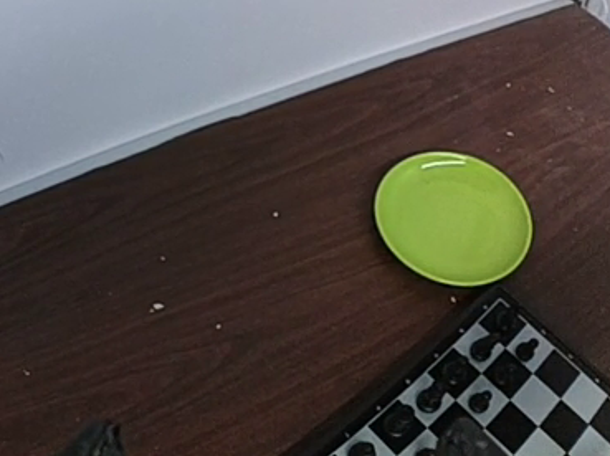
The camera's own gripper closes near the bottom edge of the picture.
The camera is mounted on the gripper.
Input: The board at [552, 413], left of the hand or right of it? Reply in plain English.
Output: The board at [552, 413]? right.
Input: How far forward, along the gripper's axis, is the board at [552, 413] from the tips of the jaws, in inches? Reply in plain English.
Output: 7.5 inches from the fingertips.
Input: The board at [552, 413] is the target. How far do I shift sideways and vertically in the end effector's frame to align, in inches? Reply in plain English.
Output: Shift 8.3 inches to the right and 9.5 inches down.
